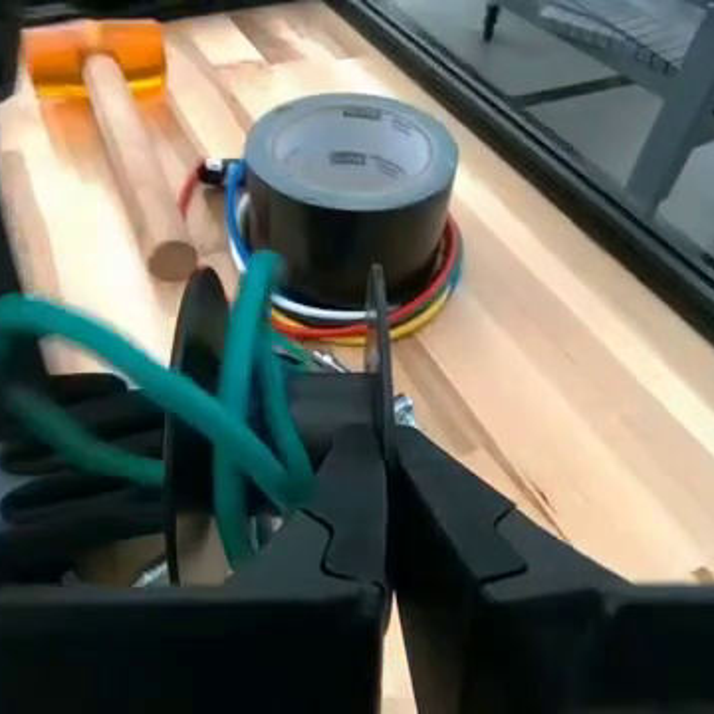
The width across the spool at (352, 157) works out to 9.6 cm.
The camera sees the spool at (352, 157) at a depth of 32.4 cm.
